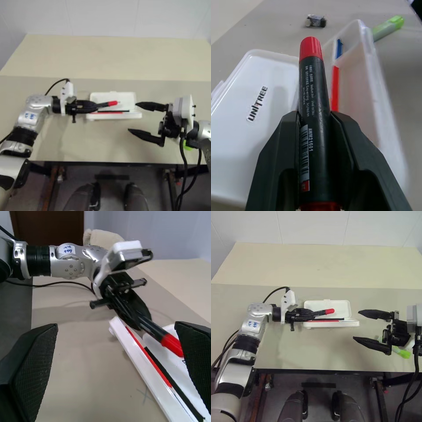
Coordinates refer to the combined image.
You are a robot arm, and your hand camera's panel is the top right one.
the small grey stub at x=316, y=20 long side	41 mm
